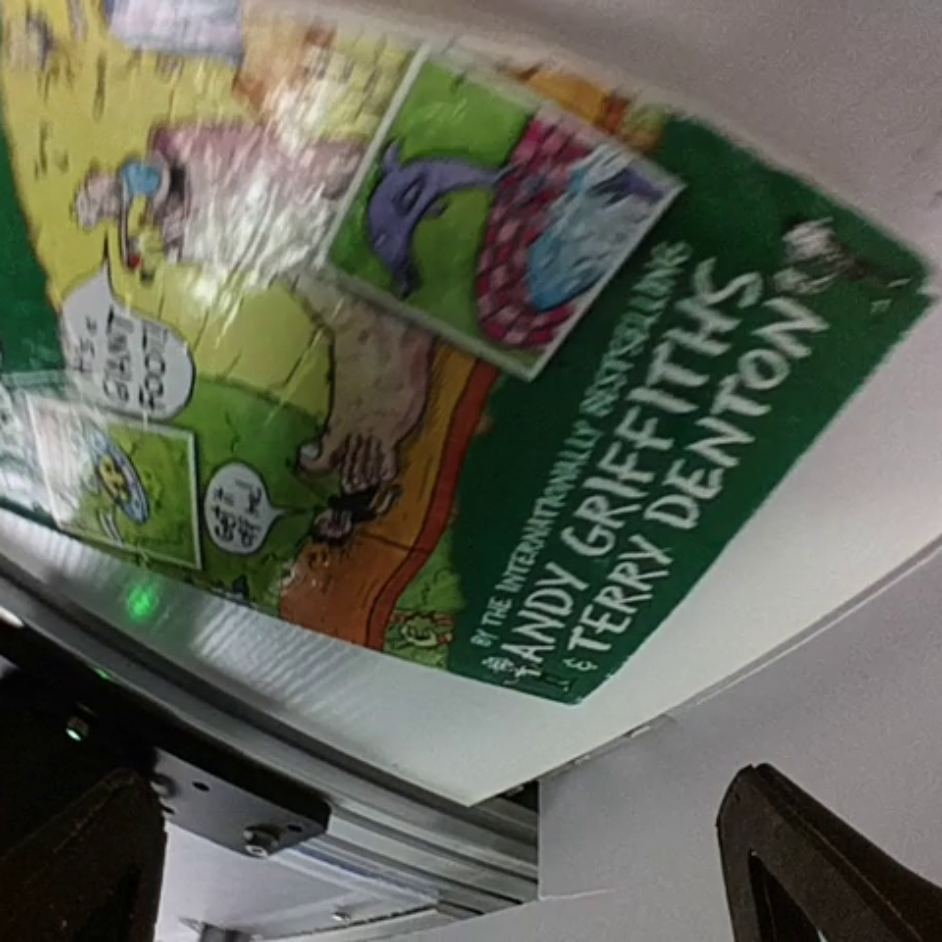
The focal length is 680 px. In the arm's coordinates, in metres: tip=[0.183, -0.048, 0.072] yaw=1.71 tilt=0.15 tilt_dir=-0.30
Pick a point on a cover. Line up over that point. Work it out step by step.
Cover: pixel (403, 334)
Spot straight below the gripper: (474, 589)
Gap right in the image ≈ -0.011 m
Gap up in the image ≈ 0.055 m
Image right, in the arm's axes = (cos(yaw), sin(yaw)) = (cos(1.71), sin(1.71)) = (-0.139, 0.990)
Image up, in the arm's axes = (-sin(yaw), cos(yaw)) = (-0.990, -0.139)
Move = gap right × image right + gap up × image up = -0.011 × (-0.139, 0.990) + 0.055 × (-0.990, -0.139) = (-0.053, -0.019) m
Goal = tip + move = (0.183, -0.048) + (-0.053, -0.019) = (0.130, -0.067) m
Distance to move = √((-0.053)² + (-0.019)²) = 0.056 m
Lined up before moving (within 0.02 m)? 0.056 ≥ 0.02, so no
